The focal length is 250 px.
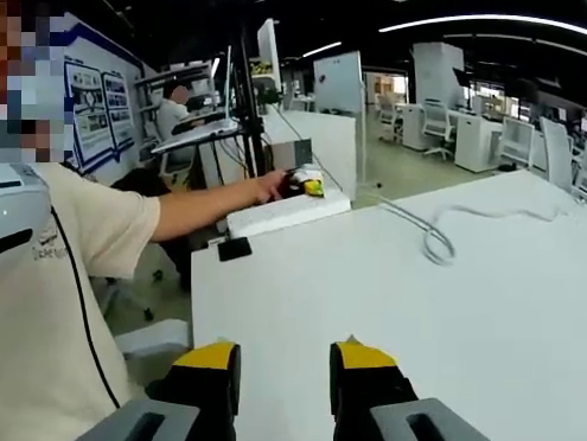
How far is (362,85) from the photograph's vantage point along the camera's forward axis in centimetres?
185.4

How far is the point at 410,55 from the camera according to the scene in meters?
4.805

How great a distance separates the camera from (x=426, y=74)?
482.5 centimetres

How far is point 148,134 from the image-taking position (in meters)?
3.953

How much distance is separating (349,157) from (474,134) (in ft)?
6.833

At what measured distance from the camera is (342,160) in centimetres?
189.4

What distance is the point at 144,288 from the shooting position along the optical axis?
4.485 feet

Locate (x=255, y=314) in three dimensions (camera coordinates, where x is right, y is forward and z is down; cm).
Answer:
(-4.1, 25.8, 10.3)

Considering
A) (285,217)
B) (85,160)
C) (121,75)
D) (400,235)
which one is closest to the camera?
(400,235)

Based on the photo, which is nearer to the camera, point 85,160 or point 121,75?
point 85,160

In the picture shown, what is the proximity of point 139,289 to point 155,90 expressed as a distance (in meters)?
4.605

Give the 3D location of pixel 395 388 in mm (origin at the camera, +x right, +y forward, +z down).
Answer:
(34, 64, 55)

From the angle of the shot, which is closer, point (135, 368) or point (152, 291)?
point (135, 368)

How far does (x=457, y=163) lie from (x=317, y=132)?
96.44 inches

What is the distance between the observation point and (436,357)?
0.182m

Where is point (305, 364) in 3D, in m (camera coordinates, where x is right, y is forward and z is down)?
(0.012, 0.199, 0.129)

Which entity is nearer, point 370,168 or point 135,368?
point 135,368

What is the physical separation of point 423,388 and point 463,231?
0.977ft

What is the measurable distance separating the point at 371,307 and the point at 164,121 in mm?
2459

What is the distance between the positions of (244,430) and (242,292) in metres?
0.169

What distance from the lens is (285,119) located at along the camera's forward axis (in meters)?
2.202

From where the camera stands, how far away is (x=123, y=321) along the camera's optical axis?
1120 mm

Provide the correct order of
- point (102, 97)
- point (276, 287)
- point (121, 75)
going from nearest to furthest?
point (276, 287), point (102, 97), point (121, 75)
